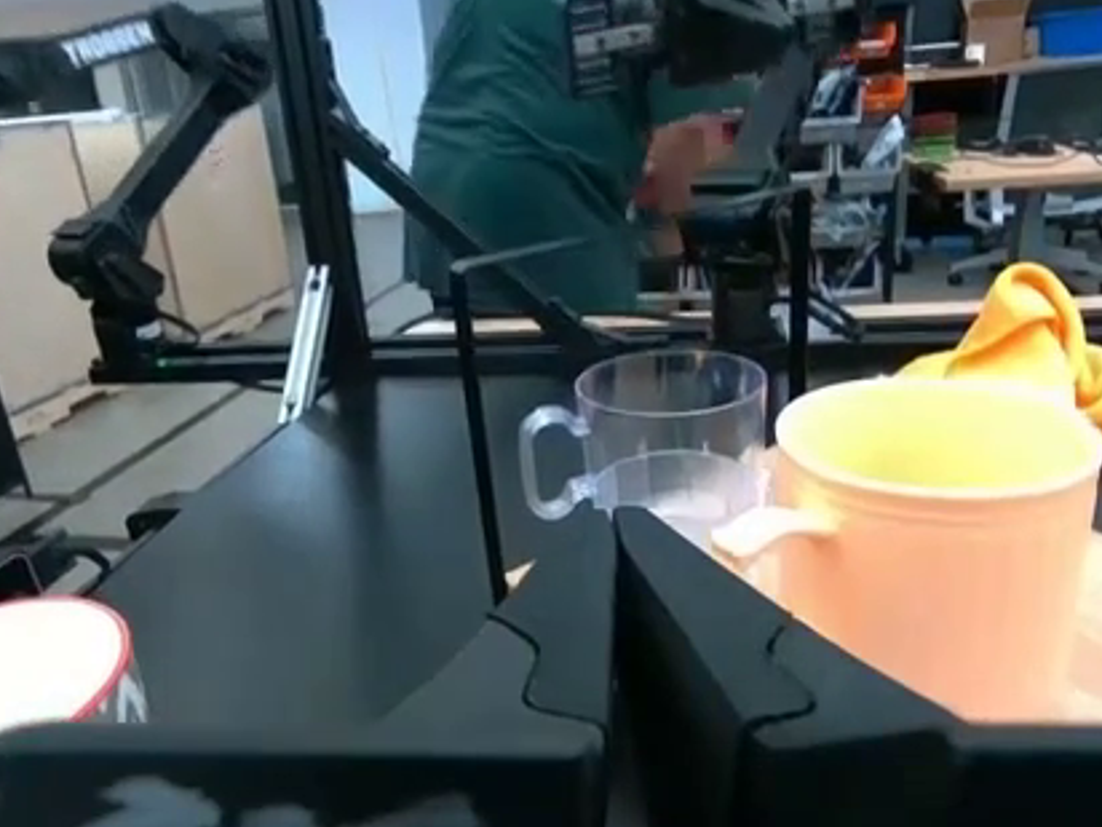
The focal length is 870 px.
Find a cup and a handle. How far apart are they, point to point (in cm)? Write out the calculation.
Cup: at (913, 541), depth ≈ 22.2 cm
Handle: at (552, 416), depth ≈ 31.8 cm
Gap across the image ≈ 9.5 cm
Depth gap = 31.8 - 22.2 = 9.6 cm
Distance = √(gap across the image² + depth gap²) = √(9.5² + 9.6²) = 13.5 cm
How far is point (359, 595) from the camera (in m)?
0.45
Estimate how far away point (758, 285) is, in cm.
70.2
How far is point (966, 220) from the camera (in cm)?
361.7
